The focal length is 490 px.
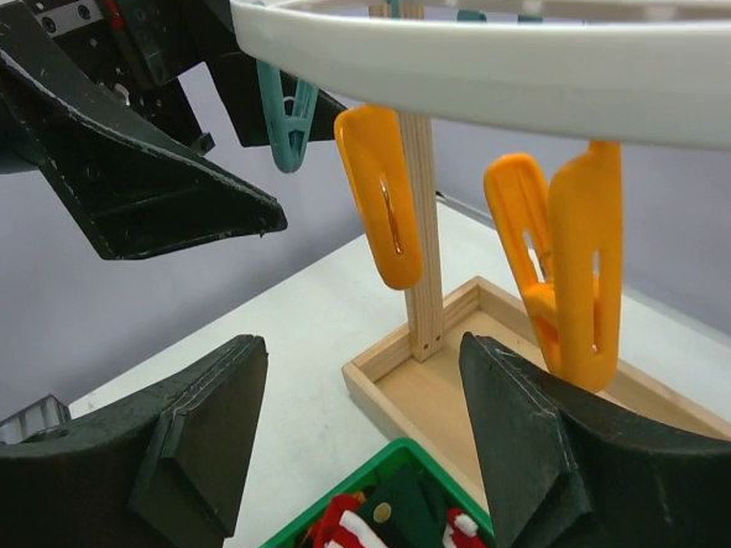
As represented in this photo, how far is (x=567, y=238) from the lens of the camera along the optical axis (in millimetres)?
96

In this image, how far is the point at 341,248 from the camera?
0.88 m

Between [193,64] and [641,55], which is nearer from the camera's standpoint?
[641,55]

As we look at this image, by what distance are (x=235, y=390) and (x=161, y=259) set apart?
26.46 inches

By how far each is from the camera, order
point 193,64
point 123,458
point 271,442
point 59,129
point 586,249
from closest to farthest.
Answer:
point 123,458
point 586,249
point 59,129
point 193,64
point 271,442

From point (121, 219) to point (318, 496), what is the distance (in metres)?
0.42

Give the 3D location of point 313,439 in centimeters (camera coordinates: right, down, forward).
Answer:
(-6.3, 20.0, 58.5)

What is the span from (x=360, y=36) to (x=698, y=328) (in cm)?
68.3

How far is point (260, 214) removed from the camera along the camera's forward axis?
19.6cm

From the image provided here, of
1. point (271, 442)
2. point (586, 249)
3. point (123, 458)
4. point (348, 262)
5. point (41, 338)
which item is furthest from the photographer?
point (348, 262)

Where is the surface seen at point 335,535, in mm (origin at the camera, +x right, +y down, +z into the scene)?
(-25, 220, 406)

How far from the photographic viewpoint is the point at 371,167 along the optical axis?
156mm

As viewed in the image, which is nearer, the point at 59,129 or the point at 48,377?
the point at 59,129

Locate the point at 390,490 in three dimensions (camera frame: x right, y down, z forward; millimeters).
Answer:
(23, 202, 452)

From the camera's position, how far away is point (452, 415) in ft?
1.88

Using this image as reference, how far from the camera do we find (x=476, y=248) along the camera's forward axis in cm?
80.8

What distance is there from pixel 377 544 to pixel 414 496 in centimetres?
7.2

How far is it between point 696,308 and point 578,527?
2.256 feet

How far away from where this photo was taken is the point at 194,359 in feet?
2.39

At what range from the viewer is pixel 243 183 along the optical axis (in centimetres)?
19.4

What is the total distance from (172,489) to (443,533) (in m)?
0.42

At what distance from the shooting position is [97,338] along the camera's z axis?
72.3 centimetres

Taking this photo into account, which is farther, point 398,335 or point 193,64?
point 398,335
